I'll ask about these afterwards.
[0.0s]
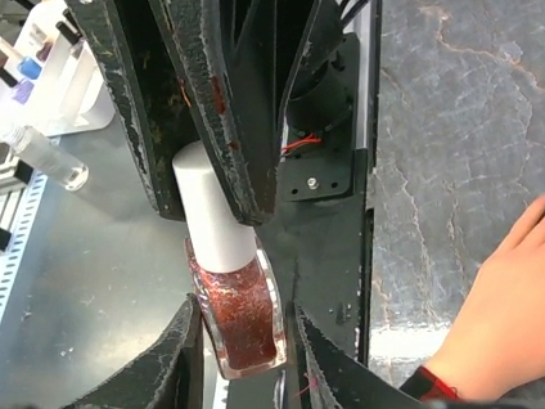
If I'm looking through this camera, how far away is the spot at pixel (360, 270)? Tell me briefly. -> Looks like 42.5 centimetres.
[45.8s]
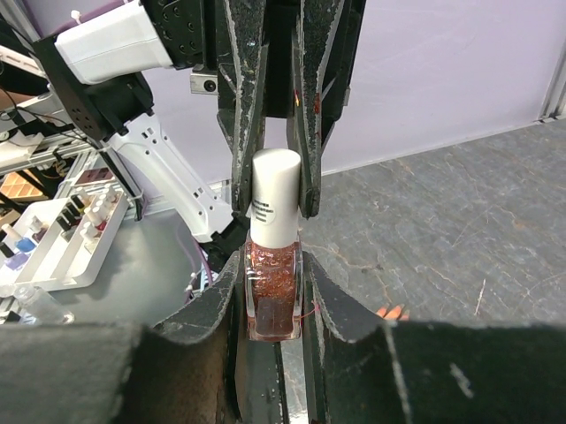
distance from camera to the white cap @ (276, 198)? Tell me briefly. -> The depth is 10.8 centimetres.
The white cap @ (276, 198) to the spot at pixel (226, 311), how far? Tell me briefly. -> Just about 3.8 centimetres.
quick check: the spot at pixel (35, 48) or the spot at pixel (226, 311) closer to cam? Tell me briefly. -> The spot at pixel (226, 311), I think.
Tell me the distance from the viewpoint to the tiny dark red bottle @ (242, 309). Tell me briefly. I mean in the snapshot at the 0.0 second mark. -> About 12.6 centimetres from the camera.
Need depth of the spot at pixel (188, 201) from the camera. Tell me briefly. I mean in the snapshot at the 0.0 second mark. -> 11.5 centimetres from the camera.
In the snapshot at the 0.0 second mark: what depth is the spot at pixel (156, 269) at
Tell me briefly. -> It's about 53.1 centimetres away.
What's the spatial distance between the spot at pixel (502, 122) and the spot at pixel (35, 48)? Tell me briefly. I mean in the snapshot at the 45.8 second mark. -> I'd say 93.7 centimetres.
